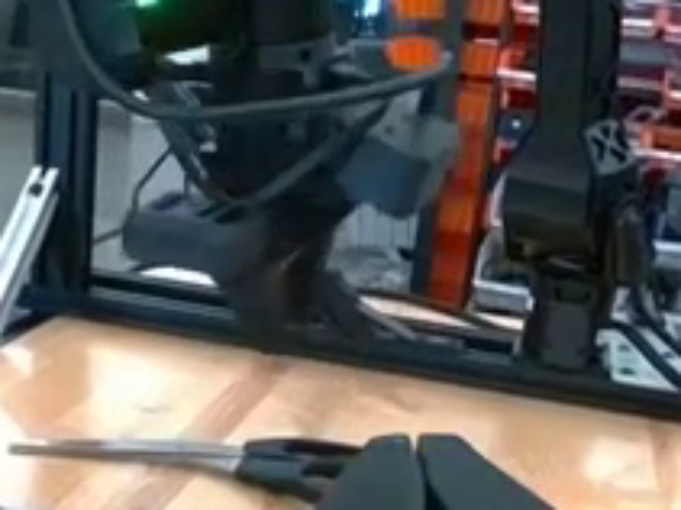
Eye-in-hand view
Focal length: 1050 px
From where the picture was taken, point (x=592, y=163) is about 63 cm away.
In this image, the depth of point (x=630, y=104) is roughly 234 cm.
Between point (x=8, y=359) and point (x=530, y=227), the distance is 34 cm.
